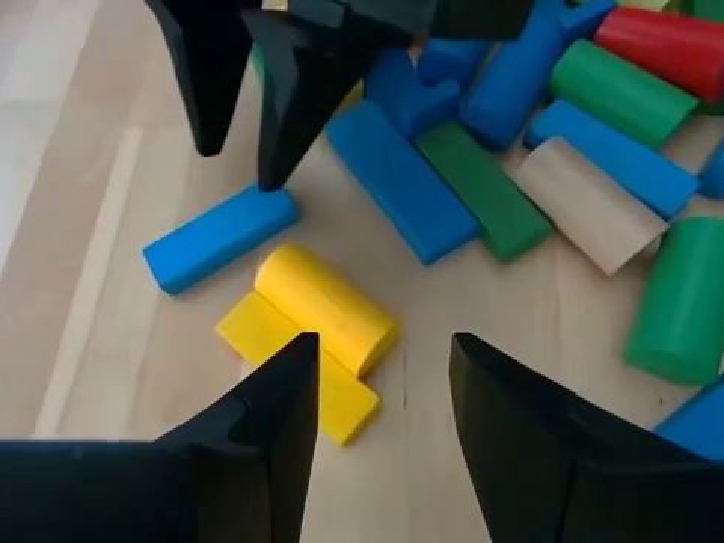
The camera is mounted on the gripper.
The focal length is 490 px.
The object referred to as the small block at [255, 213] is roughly 75 mm long.
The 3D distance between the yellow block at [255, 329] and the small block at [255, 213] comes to 60 mm.
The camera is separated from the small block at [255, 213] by 237 mm.
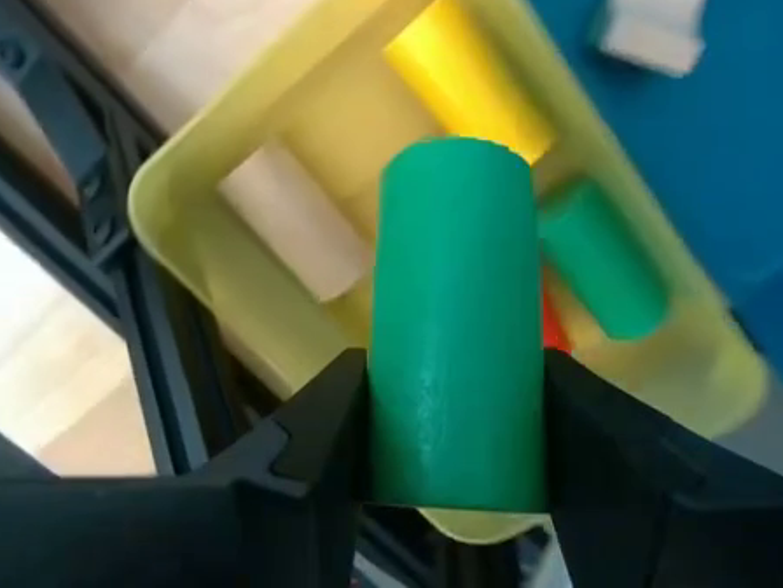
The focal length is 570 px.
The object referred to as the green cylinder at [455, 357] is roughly 59 mm long.
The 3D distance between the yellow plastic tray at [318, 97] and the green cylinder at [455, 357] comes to 159 mm.
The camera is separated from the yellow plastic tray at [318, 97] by 216 mm.
